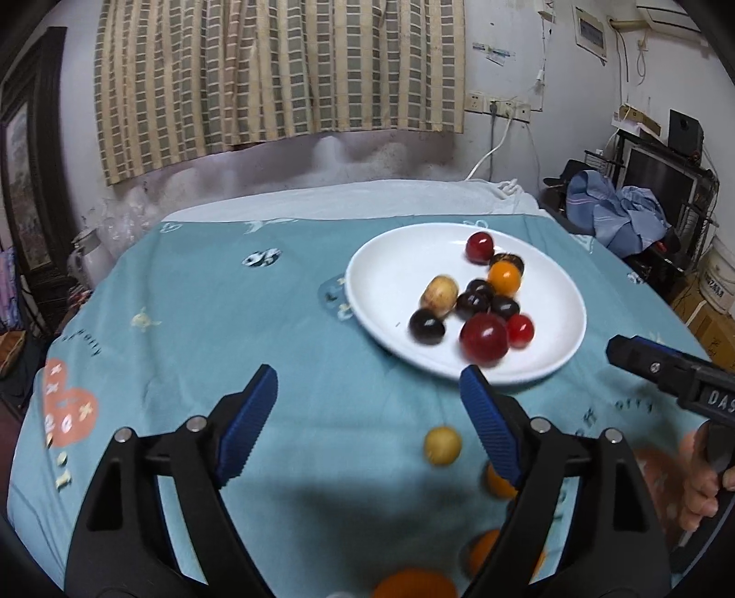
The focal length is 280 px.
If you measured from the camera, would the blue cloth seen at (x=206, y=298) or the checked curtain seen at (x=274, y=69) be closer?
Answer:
The blue cloth.
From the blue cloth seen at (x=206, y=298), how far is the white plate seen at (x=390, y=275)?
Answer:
Approx. 22.2 centimeters.
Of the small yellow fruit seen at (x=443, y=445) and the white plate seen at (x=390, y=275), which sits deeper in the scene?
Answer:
The white plate.
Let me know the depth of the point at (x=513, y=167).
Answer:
Approx. 106.3 centimeters.
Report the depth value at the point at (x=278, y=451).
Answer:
Approx. 16.9 centimeters.
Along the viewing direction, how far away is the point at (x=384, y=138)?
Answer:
Approx. 96.7 centimeters.
